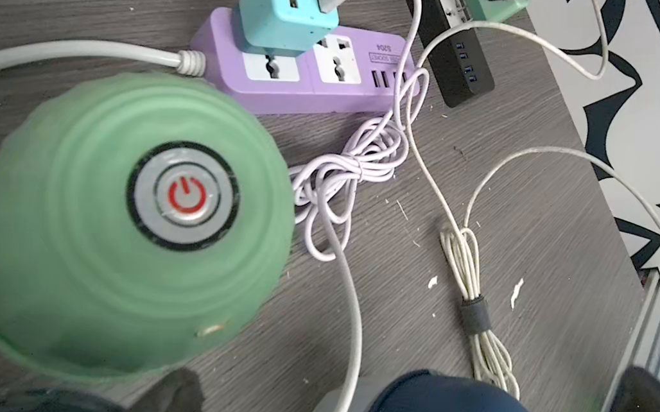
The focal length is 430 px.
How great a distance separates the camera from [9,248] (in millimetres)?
114

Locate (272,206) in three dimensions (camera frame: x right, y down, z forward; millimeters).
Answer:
(-17, -1, 142)

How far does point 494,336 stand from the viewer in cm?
34.6

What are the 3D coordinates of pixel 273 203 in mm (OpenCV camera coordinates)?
(-16, -2, 142)

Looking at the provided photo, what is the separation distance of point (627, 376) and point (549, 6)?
0.64 meters

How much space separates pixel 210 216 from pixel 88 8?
168mm

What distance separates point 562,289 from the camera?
44.3cm

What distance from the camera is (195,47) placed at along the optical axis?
0.25 metres

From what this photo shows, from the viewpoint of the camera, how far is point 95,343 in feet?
0.39

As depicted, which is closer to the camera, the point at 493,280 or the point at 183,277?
the point at 183,277

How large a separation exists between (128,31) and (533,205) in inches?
15.71

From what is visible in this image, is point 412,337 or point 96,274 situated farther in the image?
point 412,337

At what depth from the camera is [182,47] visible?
25.9cm

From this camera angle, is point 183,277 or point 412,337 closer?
point 183,277

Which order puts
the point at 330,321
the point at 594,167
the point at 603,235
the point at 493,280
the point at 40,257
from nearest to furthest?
the point at 40,257, the point at 330,321, the point at 493,280, the point at 603,235, the point at 594,167

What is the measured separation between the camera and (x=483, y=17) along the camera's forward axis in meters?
0.36

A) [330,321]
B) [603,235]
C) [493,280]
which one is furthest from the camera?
[603,235]

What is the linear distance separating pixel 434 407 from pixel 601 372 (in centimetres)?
36.9

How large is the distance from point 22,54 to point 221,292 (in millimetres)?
156

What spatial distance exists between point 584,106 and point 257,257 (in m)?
0.63

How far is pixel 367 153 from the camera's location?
0.32 m

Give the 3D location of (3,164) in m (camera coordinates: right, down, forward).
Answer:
(-0.078, -0.011, 0.119)

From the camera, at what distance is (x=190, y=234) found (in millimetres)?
126
